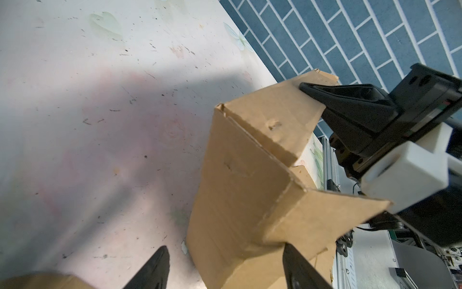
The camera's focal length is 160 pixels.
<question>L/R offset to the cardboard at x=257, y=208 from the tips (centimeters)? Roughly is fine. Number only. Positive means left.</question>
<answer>-2</answer>
